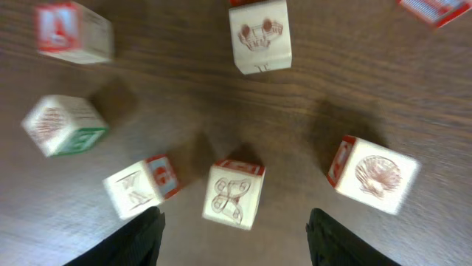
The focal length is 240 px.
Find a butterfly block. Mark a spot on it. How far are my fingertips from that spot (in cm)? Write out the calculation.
Where the fingertips would meet: pixel (233, 220), depth ≈ 9.5 cm
Butterfly block: pixel (237, 176), depth ≈ 14.4 cm
Ahead = object depth − fingertip depth = 14.4 − 9.5 = 4.9 cm
Right of the fingertips ≈ 0.2 cm
Down from the fingertips ≈ -0.8 cm
Total distance = √(ahead² + right² + down²) = √(4.9² + 0.2² + (-0.8)²) = 5.0 cm
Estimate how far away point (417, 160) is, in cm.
15.1
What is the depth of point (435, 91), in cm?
14.8
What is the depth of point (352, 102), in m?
0.158
